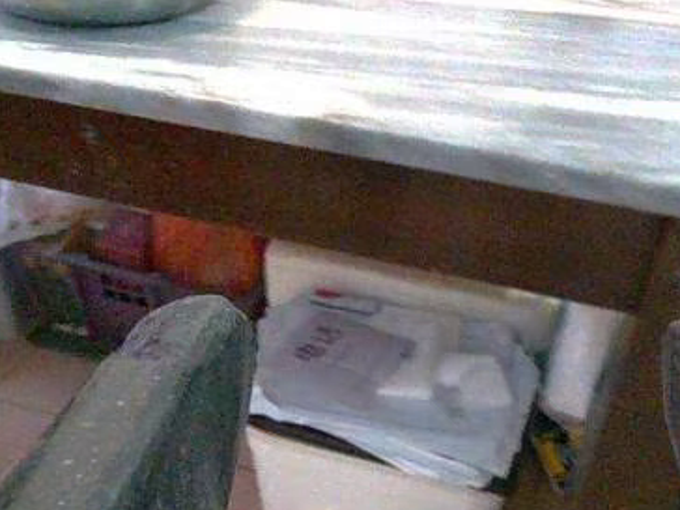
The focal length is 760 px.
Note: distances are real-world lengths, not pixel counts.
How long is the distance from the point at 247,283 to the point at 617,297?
0.793 metres

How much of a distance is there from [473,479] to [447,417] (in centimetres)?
7.4

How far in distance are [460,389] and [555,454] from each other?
0.650 ft

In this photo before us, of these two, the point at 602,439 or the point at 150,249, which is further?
the point at 150,249

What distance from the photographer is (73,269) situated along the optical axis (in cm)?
120.0

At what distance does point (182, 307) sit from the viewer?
96mm

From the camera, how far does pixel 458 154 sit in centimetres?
34.8

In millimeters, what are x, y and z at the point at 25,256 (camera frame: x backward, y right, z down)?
(-1222, -480, 5)

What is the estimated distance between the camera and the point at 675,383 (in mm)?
96

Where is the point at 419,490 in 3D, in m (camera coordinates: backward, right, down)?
(-0.848, 0.090, 0.266)

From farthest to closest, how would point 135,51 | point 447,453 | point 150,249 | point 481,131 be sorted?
point 150,249
point 447,453
point 135,51
point 481,131

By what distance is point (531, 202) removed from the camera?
1.267ft

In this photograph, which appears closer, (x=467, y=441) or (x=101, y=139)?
(x=101, y=139)

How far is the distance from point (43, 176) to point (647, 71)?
1.214ft

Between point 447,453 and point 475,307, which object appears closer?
point 447,453

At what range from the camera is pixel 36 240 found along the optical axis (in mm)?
1209

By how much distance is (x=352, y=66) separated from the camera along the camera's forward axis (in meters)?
0.420

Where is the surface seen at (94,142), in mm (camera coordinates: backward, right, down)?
(-470, -144, -65)

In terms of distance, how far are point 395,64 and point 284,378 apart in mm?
528

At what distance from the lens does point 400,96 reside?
387 mm

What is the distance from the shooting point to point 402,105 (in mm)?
378

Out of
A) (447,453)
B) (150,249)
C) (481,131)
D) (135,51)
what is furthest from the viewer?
(150,249)

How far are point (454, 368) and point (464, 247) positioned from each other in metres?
0.477
